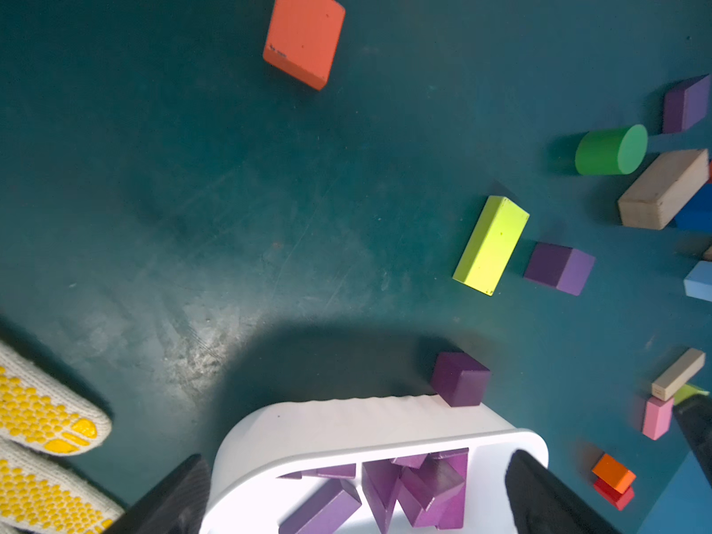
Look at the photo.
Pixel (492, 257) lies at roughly 0.21m from the camera.
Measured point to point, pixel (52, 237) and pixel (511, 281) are 0.29m apart.
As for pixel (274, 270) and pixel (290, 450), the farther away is pixel (274, 270).
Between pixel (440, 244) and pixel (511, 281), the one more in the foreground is pixel (440, 244).
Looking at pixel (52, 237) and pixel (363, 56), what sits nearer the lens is pixel (52, 237).
